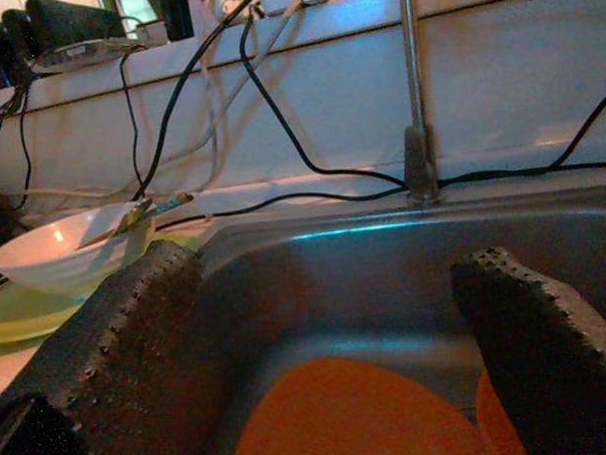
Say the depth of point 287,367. 474 millimeters
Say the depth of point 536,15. 410 millimeters
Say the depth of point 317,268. 471 millimeters
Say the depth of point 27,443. 53 millimeters
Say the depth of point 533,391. 75 millimeters
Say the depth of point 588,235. 380 millimeters
